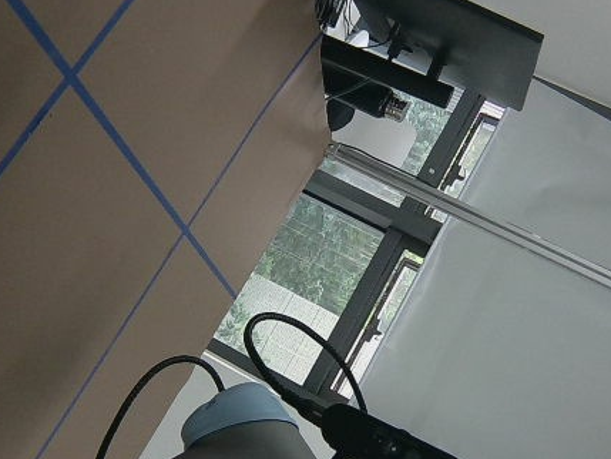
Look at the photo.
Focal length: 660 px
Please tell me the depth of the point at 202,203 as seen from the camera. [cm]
about 100.8 cm
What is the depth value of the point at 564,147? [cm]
about 297.7 cm
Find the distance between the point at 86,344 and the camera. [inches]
about 34.7 in
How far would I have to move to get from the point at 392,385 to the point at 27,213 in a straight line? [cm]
about 214.9 cm
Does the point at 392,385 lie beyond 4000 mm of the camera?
no
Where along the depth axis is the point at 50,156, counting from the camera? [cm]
about 64.5 cm
